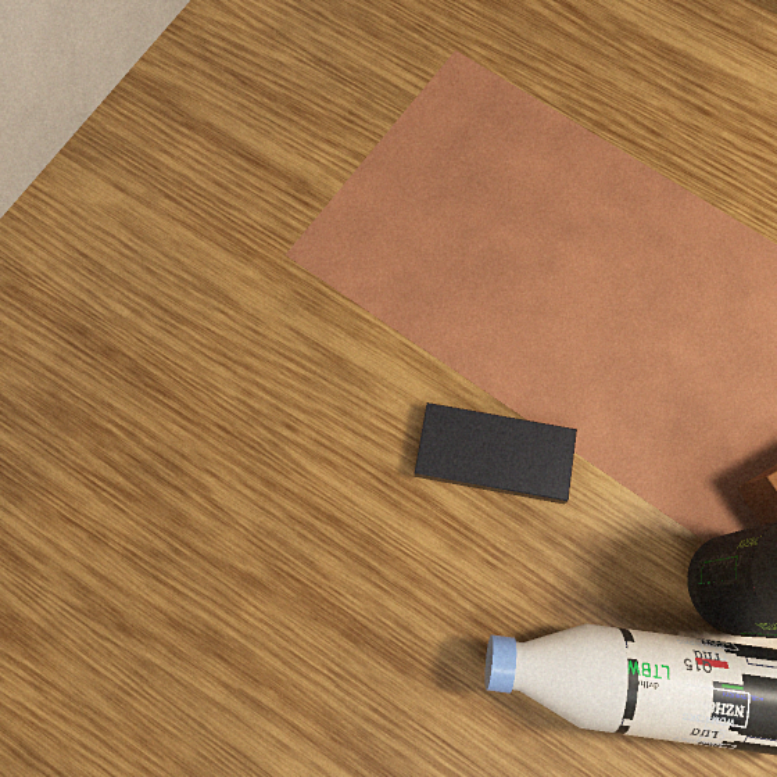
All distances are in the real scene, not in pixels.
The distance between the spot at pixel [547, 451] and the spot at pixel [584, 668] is 5.2 inches.
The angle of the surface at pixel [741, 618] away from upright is 0 degrees.
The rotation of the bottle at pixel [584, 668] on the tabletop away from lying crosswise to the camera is 7 degrees.
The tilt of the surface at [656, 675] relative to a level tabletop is 12 degrees.
